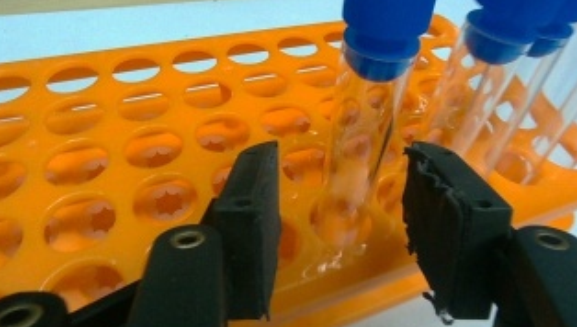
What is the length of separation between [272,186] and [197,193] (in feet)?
0.13

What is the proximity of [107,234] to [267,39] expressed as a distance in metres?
0.10

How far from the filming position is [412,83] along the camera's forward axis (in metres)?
0.16

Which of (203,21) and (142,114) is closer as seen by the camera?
(142,114)

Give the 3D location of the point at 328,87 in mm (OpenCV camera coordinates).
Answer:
(16, -31, 159)

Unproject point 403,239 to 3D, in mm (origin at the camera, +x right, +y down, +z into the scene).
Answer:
(32, 21, 110)

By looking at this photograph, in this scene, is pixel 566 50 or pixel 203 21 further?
pixel 203 21

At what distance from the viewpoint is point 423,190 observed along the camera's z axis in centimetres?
8.2

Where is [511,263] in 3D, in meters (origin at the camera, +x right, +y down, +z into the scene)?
(0.037, 0.017, 0.064)

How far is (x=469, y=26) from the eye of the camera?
0.244 ft

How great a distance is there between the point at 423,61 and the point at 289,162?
0.290 feet

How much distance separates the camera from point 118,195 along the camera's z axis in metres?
0.12

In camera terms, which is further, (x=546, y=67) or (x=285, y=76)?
(x=285, y=76)

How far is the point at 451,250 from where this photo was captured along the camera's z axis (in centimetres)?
7.1

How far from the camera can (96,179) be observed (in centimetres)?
12.0

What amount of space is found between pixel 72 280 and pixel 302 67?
0.11 metres

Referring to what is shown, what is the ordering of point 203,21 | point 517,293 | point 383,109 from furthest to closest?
point 203,21, point 383,109, point 517,293

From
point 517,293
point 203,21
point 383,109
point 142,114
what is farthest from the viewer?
point 203,21

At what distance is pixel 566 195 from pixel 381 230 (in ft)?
0.23

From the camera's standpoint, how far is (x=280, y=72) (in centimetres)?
16.2

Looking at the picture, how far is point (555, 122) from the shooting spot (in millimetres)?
118

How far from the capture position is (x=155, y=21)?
27.4cm

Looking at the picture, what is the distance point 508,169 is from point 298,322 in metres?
0.09
